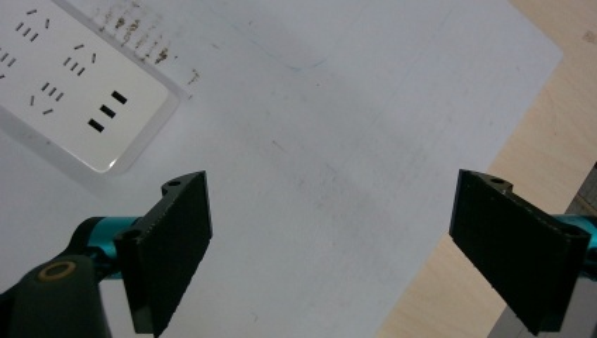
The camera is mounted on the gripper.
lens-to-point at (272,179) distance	28.2 cm
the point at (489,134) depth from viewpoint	30.9 cm
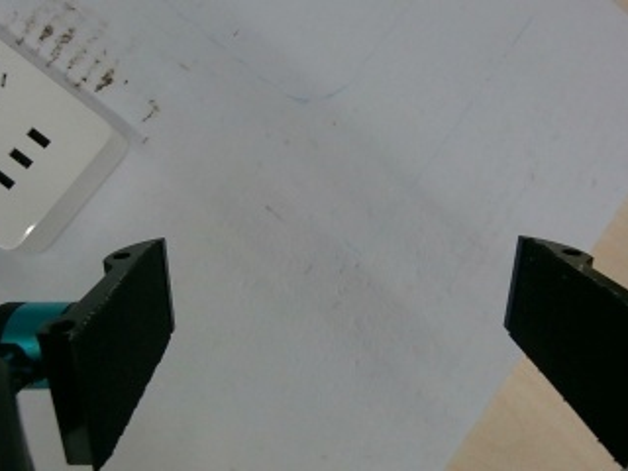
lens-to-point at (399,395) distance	26.7 cm
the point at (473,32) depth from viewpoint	29.2 cm
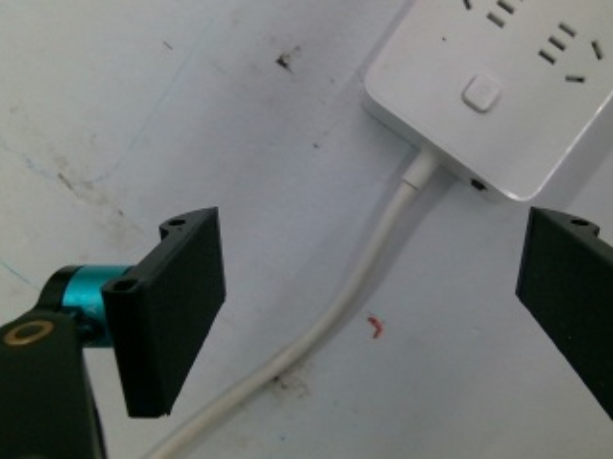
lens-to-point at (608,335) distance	7.5 cm
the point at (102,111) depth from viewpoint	21.4 cm
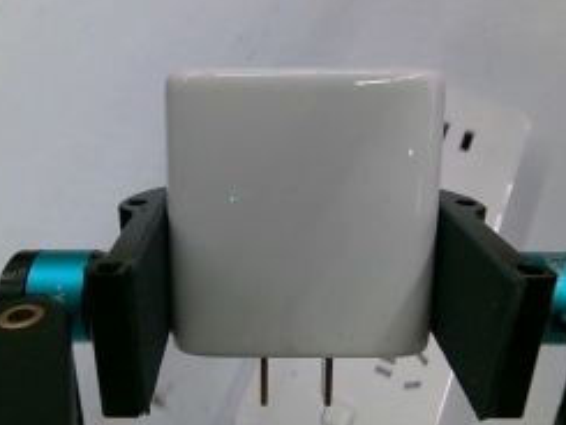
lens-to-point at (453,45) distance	34.7 cm
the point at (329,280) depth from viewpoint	8.8 cm
